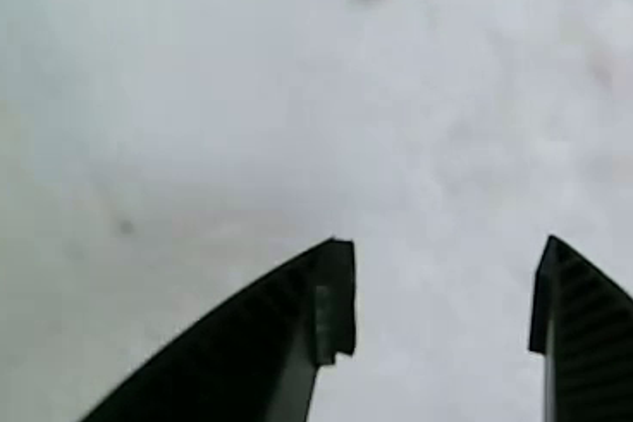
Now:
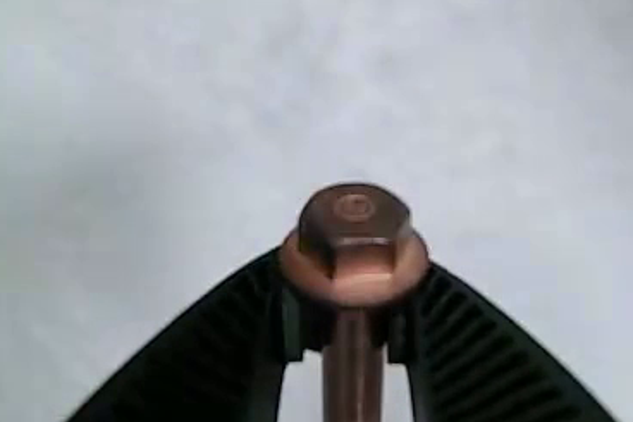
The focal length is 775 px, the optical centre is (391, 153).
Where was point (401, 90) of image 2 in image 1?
[598, 203]
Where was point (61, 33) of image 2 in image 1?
[274, 60]
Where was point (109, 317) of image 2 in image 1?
hidden
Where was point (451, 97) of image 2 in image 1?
out of view
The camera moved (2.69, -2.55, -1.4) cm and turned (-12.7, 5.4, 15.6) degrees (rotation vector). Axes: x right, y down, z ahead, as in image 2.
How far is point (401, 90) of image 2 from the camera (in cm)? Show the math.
In image 1: (598, 203)
Lens distortion: small
Corrected for the turn = (598, 203) rotated by (12.7, -5.4, -15.6) degrees = (507, -15)
Shift in x = 507 - 401 = 106 px
Pixels from centre = 507 - 391 = 116 px
Depth = (focal length * move right - pixels from centre * move ahead) / shift = (775 * 2.69 - 116 * (-1.4)) / 106 = (2084.75 - (-162.4)) / 106 = 2247.15 / 106 = 21.2 cm
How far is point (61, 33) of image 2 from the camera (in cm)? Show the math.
In image 1: (274, 60)
Lens distortion: small
Corrected for the turn = (274, 60) rotated by (12.7, -5.4, -15.6) degrees = (144, -75)
Shift in y = -75 - 33 = -108 px
Pixels from centre = -75 - 153 = -228 px
Depth = (focal length * move down - pixels from centre * move ahead) / shift = (775 * (-2.55) - (-228) * (-1.4)) / (-108) = (-1976.25 - 319.2) / (-108) = -2295.45 / (-108) = 21.3 cm
